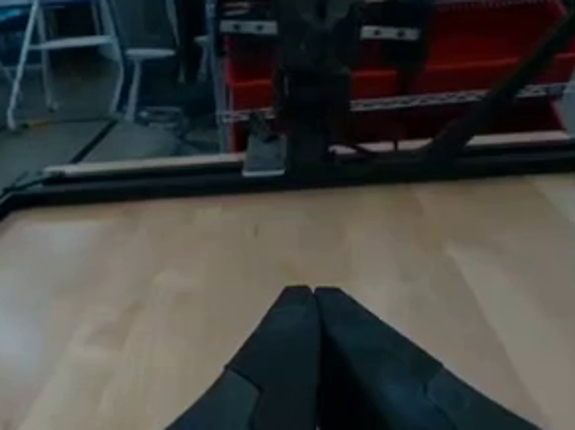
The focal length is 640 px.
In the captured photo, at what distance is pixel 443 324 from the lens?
45.6 centimetres

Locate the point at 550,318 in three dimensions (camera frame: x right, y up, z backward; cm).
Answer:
(18.3, -7.2, -45.6)

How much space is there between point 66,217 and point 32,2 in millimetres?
4673

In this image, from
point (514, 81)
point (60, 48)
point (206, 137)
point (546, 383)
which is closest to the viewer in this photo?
point (546, 383)

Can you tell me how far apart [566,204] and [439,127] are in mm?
1518

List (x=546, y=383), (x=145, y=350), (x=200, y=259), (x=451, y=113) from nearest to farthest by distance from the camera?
(x=546, y=383) → (x=145, y=350) → (x=200, y=259) → (x=451, y=113)

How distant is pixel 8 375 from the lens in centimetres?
43.0

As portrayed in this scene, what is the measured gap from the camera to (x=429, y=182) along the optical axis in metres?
0.742

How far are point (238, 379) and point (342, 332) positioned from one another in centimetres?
2.0

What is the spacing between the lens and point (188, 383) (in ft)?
1.341

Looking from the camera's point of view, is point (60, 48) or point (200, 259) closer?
point (200, 259)

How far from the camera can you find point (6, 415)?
389 mm

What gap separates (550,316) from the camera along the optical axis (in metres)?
0.459

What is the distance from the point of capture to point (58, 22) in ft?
16.319

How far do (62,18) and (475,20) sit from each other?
3.850 meters

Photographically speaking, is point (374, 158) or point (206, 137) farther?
point (206, 137)

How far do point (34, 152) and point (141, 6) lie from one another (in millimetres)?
1358

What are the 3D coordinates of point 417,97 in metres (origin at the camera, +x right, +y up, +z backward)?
(0.414, 0.376, -2.063)

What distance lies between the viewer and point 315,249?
1.936 ft

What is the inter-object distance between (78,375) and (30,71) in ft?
17.100

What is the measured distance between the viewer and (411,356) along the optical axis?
0.259ft

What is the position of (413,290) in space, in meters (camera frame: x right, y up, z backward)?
(0.098, -0.059, -0.505)

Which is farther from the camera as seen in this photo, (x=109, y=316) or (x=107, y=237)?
(x=107, y=237)
